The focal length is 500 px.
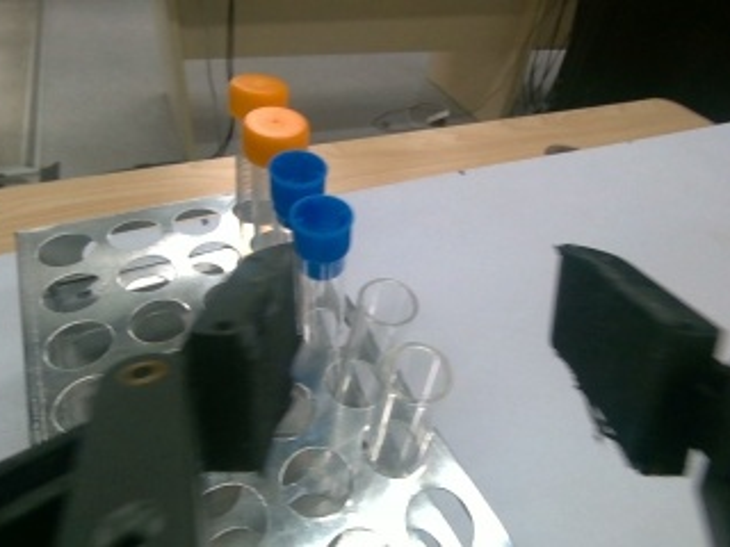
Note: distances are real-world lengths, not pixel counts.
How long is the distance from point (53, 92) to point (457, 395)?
2155mm

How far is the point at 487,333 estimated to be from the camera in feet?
0.893

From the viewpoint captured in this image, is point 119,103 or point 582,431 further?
point 119,103

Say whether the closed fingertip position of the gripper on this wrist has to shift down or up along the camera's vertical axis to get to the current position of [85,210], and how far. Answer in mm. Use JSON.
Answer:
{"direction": "up", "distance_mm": 45}

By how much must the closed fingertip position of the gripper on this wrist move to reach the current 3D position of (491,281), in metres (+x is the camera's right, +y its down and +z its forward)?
(0.066, 0.003, 0.193)

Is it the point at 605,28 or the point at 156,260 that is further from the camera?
the point at 605,28

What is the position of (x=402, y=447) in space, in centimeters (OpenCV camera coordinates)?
(1.1, 4.9, 13.8)

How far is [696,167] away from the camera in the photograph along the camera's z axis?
0.447 m

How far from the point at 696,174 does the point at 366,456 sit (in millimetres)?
447

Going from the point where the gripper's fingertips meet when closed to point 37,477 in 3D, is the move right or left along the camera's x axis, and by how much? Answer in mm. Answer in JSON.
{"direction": "left", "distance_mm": 54}

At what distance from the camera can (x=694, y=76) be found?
1182mm

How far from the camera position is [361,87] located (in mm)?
2141

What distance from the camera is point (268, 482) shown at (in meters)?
0.128

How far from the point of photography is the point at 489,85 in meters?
1.886

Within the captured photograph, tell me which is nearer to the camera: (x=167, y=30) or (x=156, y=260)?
(x=156, y=260)

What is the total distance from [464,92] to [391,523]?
2.127m

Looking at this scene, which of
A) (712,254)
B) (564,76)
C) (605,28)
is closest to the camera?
(712,254)

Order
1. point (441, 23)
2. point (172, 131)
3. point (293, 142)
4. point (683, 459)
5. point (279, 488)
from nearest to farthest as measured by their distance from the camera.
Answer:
point (683, 459), point (279, 488), point (293, 142), point (441, 23), point (172, 131)

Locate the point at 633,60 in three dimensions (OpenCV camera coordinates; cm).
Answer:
(71.0, -56.5, 128.6)

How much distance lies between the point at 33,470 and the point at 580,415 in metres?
0.234

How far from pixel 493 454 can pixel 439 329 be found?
0.074 meters

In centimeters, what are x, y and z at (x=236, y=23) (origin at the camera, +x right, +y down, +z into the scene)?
(-34.8, -67.6, 134.2)

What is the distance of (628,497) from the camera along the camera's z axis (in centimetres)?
21.1

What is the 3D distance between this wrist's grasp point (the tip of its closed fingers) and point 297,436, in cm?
6.0

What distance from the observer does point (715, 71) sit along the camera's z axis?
1.135 m

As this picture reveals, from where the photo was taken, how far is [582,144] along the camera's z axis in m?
0.499

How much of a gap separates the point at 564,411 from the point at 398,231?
0.152 meters
